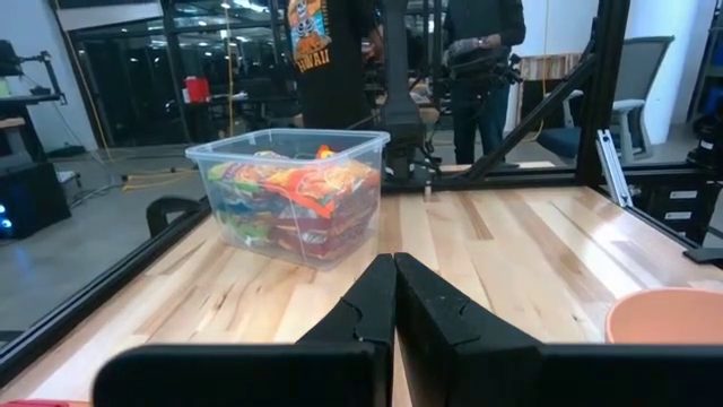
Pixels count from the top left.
farther item, point [591, 122] vs point [154, 320] = point [591, 122]
depth of point [121, 31] (centimetres) = 449.9
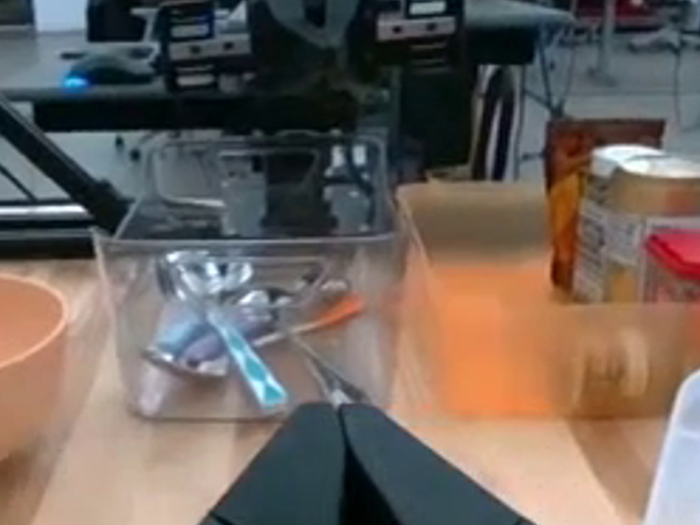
farther item, point [673, 489] vs point [495, 407] = point [495, 407]
depth of point [484, 506] (centimetres) = 7.8
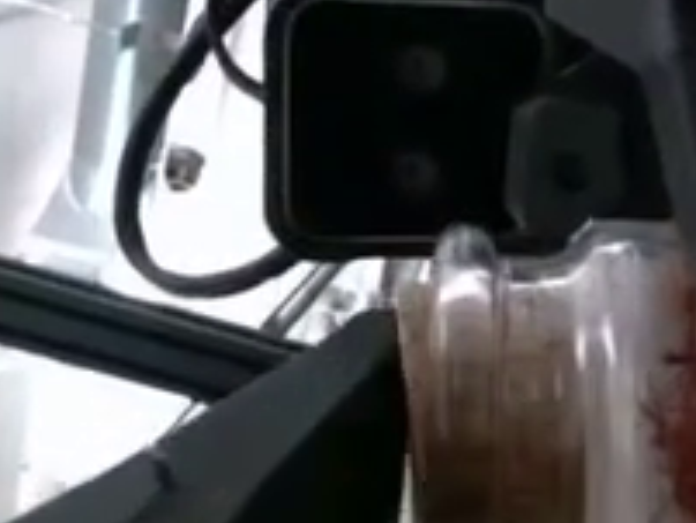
farther item, point [77, 403] vs point [209, 521] = point [77, 403]
depth of point [282, 479] (centimetres) = 7.6
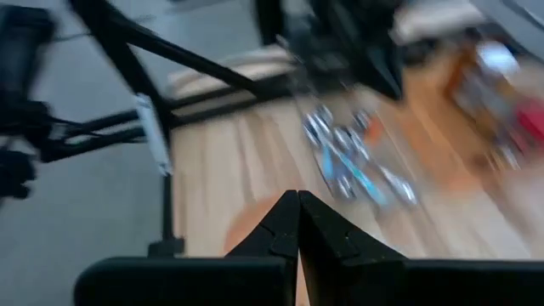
farther item, point [497, 219] vs point [32, 248] = point [32, 248]
depth of point [86, 161] (centimetres) = 171.0
